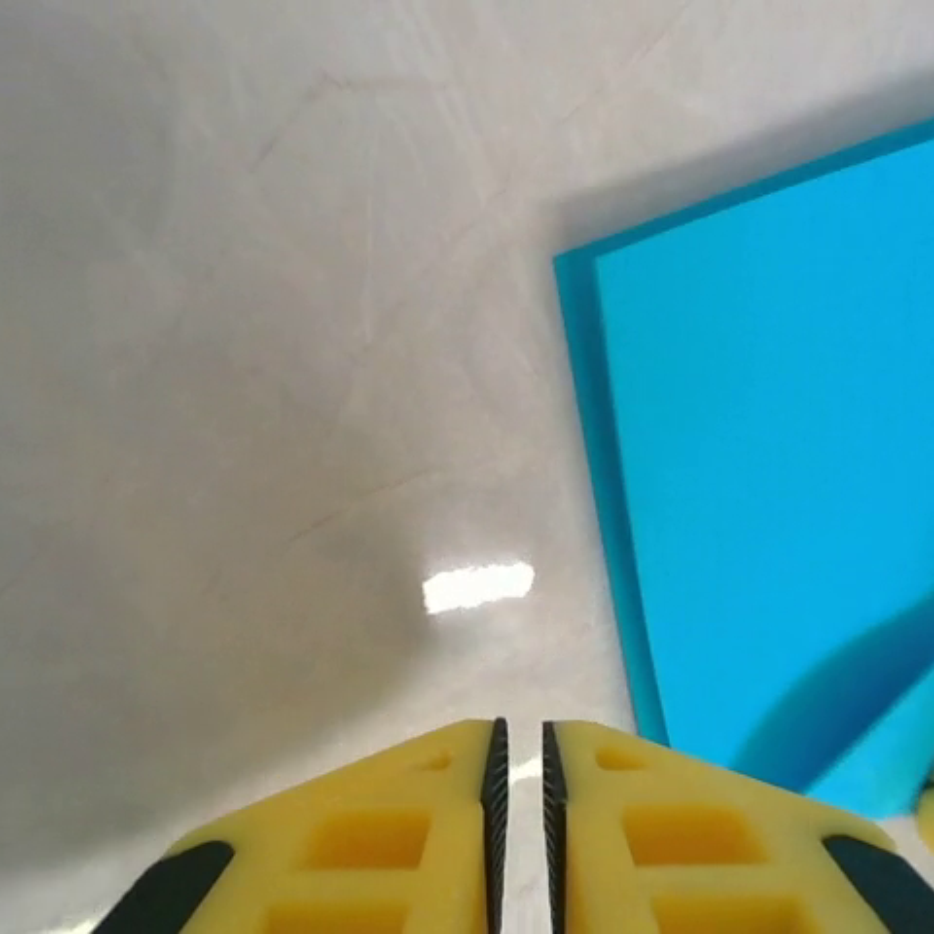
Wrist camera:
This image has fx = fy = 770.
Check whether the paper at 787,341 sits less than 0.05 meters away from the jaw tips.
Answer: No.
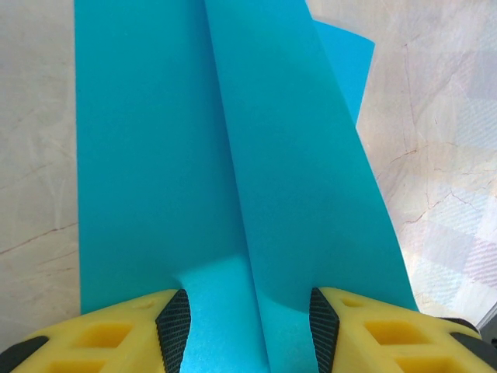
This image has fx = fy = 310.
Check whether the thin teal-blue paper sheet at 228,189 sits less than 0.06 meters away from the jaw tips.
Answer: Yes.
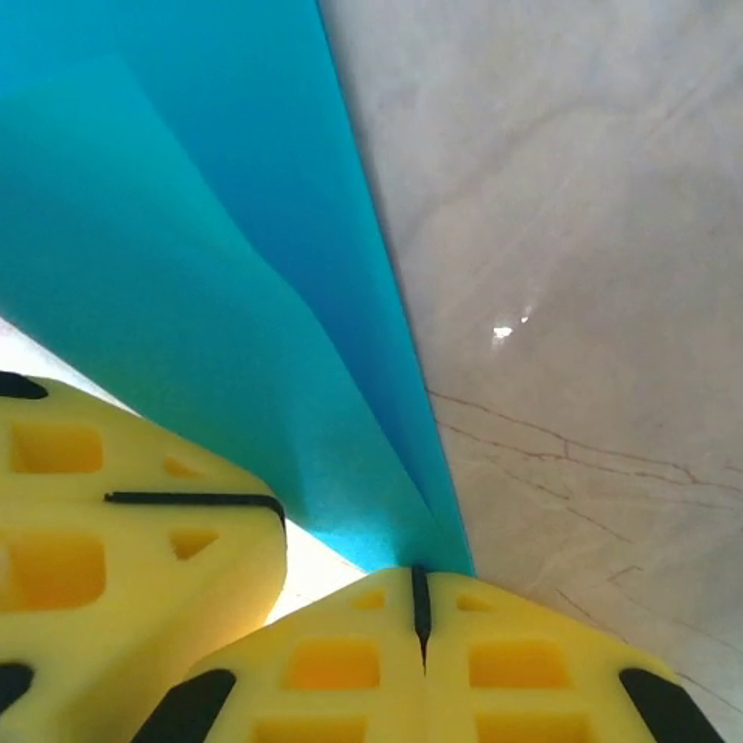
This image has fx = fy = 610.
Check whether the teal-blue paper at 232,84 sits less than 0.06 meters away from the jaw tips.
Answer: No.
